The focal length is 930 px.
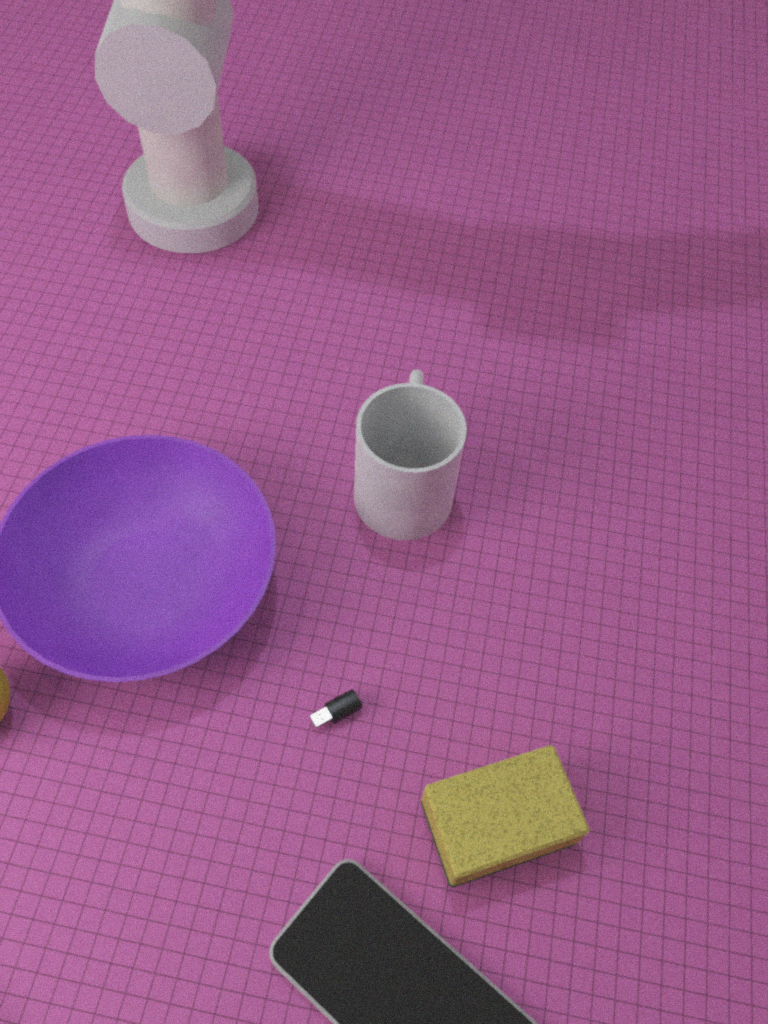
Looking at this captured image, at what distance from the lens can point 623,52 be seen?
1030 mm

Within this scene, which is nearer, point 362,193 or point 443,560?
point 443,560

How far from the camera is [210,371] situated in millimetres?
770

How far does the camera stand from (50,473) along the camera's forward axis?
2.150ft

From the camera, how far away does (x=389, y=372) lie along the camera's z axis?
778 mm

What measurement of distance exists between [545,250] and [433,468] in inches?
13.52

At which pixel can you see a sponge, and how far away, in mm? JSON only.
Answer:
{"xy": [502, 815], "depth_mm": 558}

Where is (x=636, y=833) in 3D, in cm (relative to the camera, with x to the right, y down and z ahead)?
(16.0, 20.4, 59.0)

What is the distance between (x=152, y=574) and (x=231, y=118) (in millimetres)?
521

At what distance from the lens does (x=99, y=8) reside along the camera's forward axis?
1029mm

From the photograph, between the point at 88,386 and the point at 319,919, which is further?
the point at 88,386

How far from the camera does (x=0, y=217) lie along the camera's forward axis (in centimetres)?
85.3

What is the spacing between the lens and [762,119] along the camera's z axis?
0.98 meters

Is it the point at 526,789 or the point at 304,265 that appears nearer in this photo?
the point at 526,789

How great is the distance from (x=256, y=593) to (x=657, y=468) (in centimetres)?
33.6

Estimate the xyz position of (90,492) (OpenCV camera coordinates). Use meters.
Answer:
(-0.213, -0.014, 0.677)

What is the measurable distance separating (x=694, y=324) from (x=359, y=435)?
0.37 metres

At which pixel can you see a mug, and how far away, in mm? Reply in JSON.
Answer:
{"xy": [407, 441], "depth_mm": 711}

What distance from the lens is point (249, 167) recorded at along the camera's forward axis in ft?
2.80
